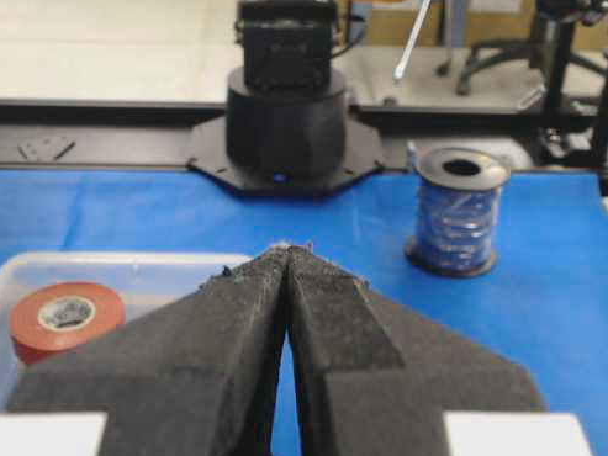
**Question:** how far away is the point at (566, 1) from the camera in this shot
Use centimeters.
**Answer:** 69.7 cm

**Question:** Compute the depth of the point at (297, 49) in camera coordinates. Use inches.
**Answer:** 26.6 in

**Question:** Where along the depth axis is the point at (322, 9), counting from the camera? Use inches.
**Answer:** 26.2 in

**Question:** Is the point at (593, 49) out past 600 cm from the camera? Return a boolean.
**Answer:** False

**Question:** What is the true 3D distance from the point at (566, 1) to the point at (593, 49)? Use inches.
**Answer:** 103.4 in

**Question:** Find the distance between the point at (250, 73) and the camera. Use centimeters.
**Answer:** 69.5 cm

